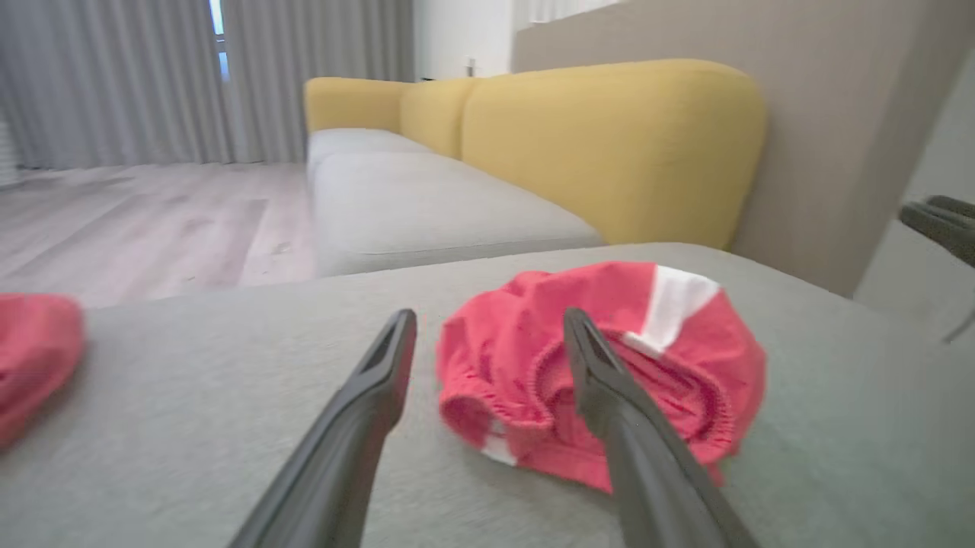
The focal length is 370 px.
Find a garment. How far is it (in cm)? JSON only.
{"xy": [658, 309], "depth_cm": 20.5}
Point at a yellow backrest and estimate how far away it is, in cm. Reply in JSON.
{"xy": [628, 139], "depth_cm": 77.1}
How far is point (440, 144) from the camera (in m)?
1.833
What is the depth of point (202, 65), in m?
2.710
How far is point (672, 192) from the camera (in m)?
0.746
